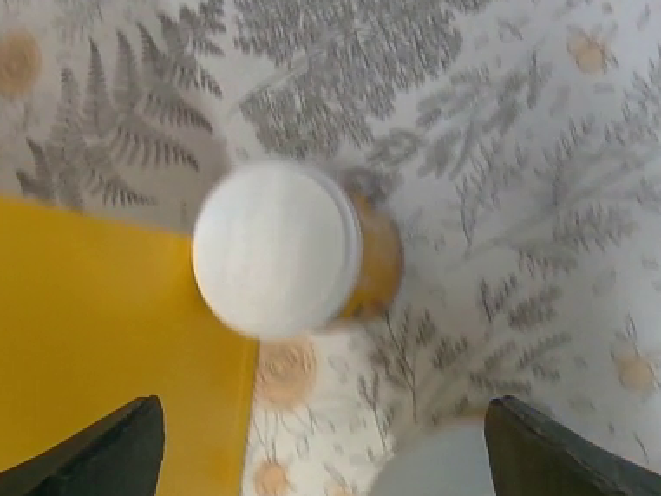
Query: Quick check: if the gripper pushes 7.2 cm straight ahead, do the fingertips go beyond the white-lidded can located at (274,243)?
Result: no
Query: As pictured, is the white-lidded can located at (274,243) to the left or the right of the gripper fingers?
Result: left
